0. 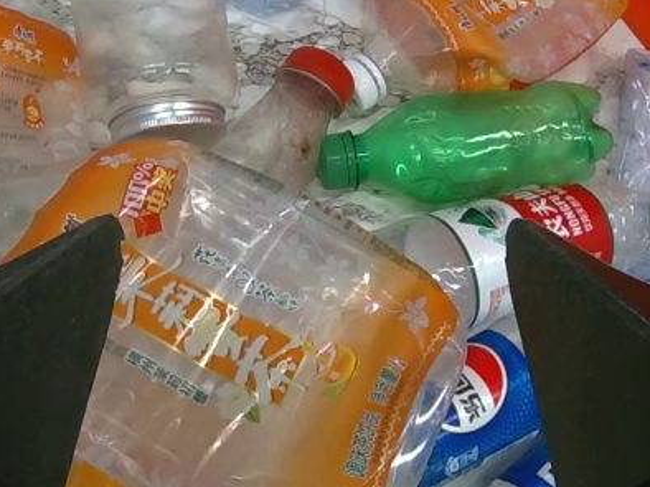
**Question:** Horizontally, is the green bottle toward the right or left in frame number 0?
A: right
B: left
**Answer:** A

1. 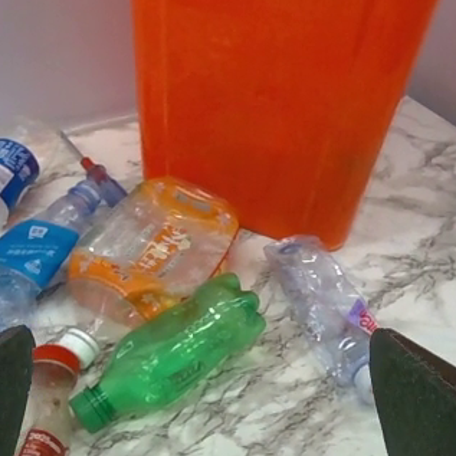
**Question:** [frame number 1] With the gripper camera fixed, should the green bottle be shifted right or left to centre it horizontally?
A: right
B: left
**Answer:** A

